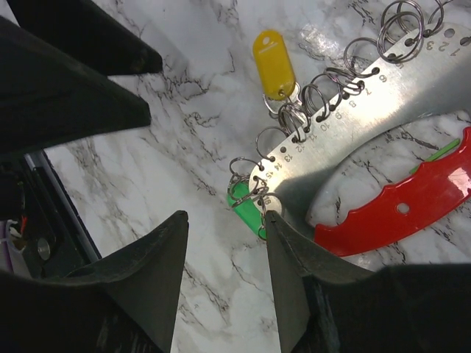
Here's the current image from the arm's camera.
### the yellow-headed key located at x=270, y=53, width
approx. 2.2 cm

